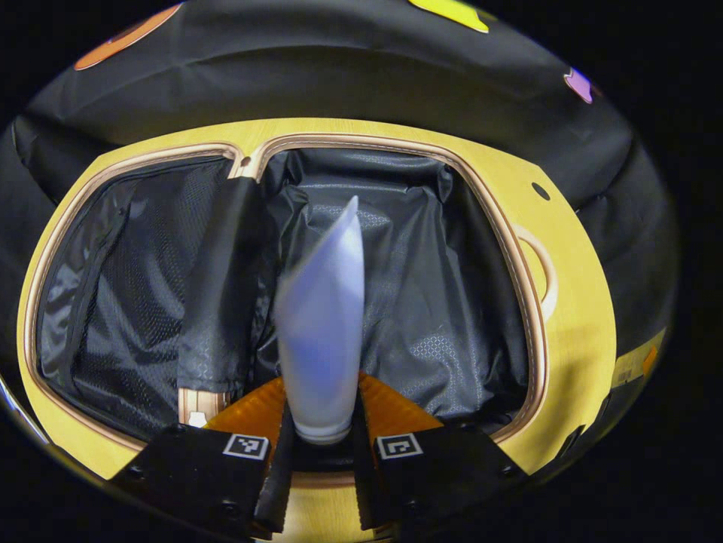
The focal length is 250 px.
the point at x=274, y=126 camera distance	12 inches.
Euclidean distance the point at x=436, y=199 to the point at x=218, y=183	9 inches.
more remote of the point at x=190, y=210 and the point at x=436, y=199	The point at x=436, y=199.
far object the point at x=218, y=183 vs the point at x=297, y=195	The point at x=297, y=195.
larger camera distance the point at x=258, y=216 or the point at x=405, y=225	The point at x=405, y=225.
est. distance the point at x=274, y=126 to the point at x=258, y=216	11 inches.
